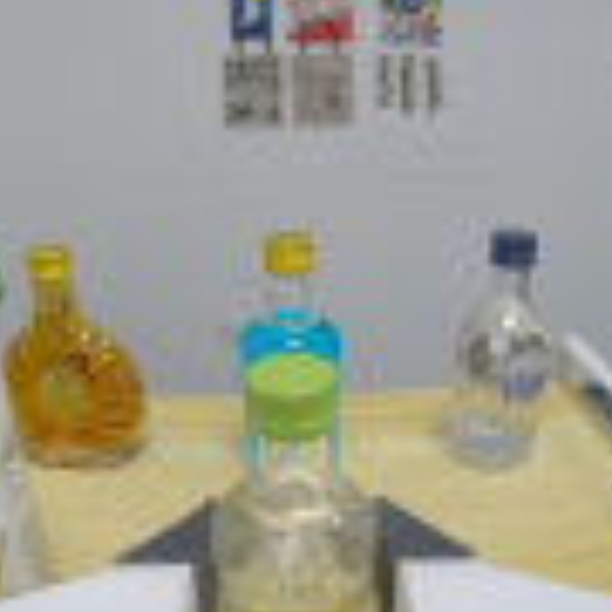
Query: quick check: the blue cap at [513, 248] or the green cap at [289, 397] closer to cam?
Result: the green cap
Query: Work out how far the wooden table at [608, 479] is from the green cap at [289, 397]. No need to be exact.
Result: 19 centimeters
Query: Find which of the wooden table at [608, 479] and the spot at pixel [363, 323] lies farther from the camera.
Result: the spot at pixel [363, 323]
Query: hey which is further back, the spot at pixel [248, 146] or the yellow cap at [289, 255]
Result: the spot at pixel [248, 146]
